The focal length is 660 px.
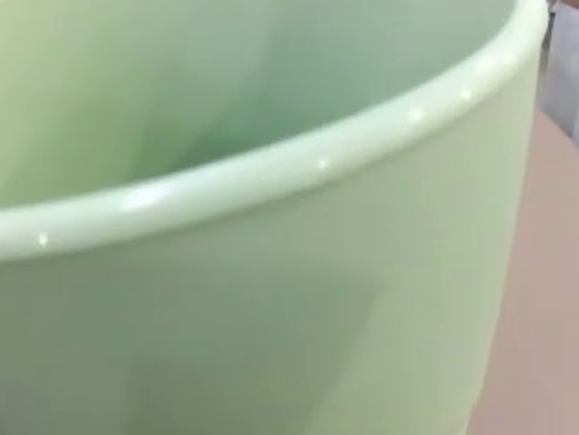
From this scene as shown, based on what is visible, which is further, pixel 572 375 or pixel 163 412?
pixel 572 375

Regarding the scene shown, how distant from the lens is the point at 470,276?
6.4 cm

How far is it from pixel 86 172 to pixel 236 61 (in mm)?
33

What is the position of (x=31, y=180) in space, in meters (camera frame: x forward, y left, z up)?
(0.108, 0.044, 0.007)

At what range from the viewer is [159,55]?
0.114 meters

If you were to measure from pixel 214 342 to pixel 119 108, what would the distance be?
2.84 inches

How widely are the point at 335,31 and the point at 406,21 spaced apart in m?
0.015

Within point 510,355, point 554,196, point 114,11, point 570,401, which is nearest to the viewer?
point 114,11

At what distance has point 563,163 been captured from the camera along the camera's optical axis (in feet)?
1.035

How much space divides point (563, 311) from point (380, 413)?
195 millimetres

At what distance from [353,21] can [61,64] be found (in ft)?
0.161

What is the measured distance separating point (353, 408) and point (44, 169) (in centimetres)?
7.3

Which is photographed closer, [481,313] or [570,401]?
[481,313]

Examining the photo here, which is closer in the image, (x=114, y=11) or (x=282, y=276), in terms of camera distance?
(x=282, y=276)

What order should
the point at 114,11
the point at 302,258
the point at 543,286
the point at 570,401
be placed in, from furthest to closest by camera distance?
the point at 543,286 > the point at 570,401 > the point at 114,11 > the point at 302,258

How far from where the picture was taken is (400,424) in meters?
0.069

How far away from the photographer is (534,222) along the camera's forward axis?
0.281 m

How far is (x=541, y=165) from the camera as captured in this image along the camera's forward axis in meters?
0.316

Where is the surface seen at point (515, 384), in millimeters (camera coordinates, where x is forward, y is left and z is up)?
(212, -78, -55)

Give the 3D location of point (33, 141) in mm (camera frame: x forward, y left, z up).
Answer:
(107, 43, 13)

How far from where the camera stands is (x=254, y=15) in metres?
0.111

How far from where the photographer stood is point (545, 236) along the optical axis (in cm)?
27.3

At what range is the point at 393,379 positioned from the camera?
0.064m
